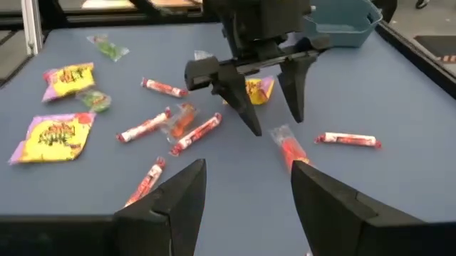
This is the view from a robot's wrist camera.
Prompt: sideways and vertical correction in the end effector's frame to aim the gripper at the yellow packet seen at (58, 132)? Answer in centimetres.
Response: left by 23.3cm, then down by 5.3cm

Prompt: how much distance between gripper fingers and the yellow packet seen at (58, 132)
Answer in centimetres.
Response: 29.9cm

